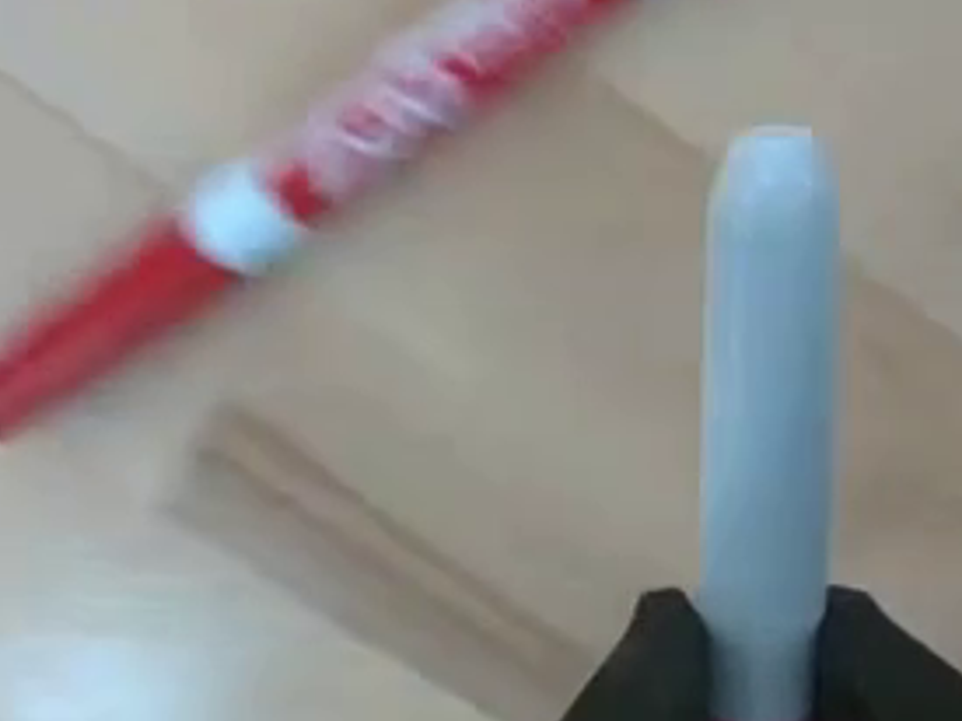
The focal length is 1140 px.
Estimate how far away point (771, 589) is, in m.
0.10
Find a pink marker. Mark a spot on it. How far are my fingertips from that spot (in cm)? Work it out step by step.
Where the fingertips would meet: at (758, 627), depth ≈ 10.9 cm
Pink marker: at (757, 467), depth ≈ 9.5 cm
Forward = object depth - fingertip depth = 9.5 - 10.9 = -1.4 cm
Right of the fingertips ≈ -0.1 cm
Down from the fingertips ≈ -1.6 cm
Total distance = √(forward² + right² + down²) = √((-1.4)² + (-0.1)² + (-1.6)²) = 2.1 cm
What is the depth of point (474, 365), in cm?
14.9
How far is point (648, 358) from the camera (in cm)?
14.6
